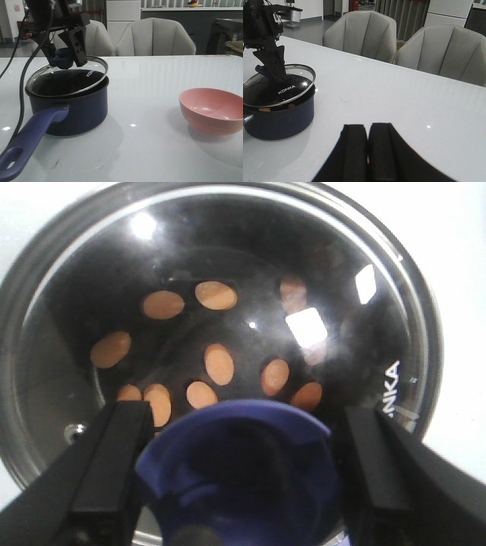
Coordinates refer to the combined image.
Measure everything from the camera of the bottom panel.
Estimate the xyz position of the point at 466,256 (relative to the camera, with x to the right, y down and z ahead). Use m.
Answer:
(0.150, -0.062, 0.256)

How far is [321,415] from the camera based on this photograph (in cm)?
23.0

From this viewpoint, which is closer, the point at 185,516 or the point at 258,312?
the point at 185,516

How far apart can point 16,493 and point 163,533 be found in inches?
7.37

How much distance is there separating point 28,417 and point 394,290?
187 millimetres

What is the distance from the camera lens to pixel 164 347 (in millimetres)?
226

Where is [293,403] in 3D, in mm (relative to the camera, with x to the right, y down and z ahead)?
(32, 35, 236)

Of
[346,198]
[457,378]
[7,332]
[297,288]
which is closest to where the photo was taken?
[7,332]

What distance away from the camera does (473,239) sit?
0.254 metres

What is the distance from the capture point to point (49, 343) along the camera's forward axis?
18.0 centimetres

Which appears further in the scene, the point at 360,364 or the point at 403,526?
the point at 360,364

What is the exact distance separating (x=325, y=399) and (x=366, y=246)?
0.305 ft

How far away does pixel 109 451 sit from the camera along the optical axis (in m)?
0.088

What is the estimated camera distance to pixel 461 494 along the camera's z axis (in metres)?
0.073

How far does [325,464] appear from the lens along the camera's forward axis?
0.330ft

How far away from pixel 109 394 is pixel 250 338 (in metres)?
0.091

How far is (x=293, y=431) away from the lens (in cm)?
10.1
